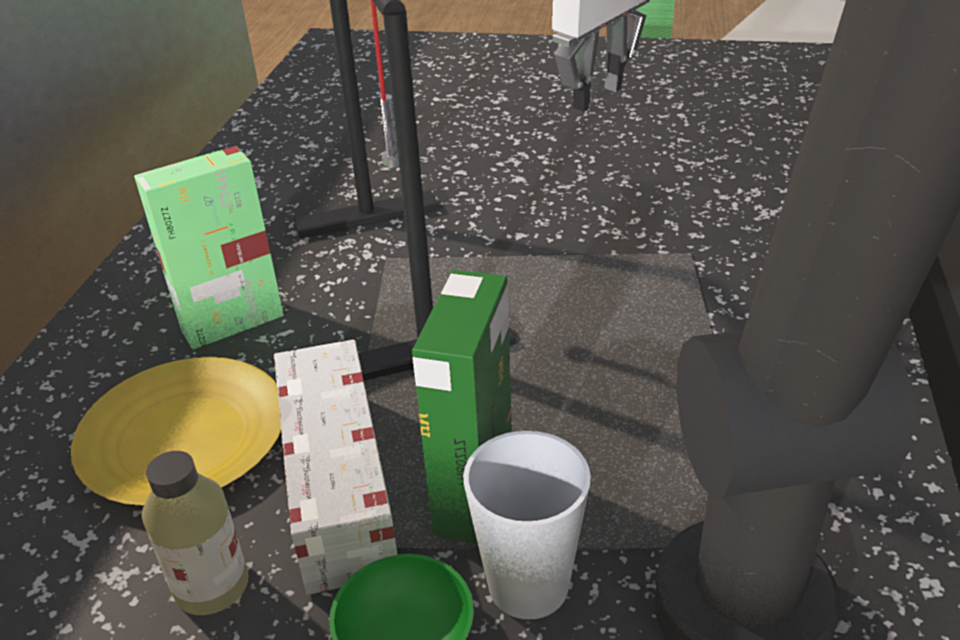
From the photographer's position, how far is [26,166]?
1.053 metres

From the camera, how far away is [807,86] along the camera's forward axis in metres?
1.286

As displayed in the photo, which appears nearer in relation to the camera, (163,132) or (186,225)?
(186,225)

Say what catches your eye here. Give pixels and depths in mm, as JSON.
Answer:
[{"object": "box", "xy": [462, 390], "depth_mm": 592}, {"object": "bottle", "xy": [193, 535], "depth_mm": 601}]

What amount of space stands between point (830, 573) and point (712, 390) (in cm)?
21.2

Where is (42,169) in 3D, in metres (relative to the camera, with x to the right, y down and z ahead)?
(-0.508, -0.175, 1.081)

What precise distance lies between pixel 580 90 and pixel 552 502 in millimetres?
371

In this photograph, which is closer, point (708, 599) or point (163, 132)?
point (708, 599)

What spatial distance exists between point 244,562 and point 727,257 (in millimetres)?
573

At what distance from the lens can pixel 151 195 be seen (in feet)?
2.563

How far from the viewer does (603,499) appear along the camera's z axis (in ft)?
2.337

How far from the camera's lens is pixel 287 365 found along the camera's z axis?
751 millimetres

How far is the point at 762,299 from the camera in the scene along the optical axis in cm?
44.2

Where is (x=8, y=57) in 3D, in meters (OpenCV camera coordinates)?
(-0.511, -0.284, 1.009)

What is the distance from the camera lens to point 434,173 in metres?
1.134

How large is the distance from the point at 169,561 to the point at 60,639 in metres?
0.104

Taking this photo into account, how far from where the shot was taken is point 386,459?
0.755 metres

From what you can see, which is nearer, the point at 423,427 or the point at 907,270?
the point at 907,270
